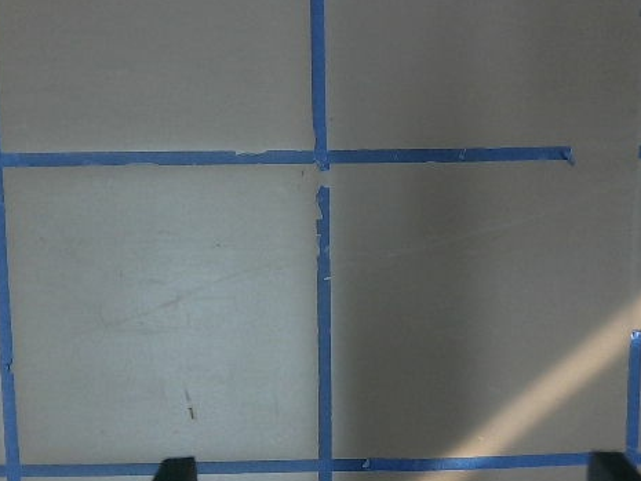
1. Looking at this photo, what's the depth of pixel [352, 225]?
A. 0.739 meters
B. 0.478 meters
B. 0.478 meters
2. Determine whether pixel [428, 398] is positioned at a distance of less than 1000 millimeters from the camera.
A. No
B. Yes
B. Yes
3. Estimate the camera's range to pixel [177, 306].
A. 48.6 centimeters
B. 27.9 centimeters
A. 48.6 centimeters
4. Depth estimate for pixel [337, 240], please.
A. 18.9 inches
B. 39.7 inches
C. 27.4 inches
A. 18.9 inches
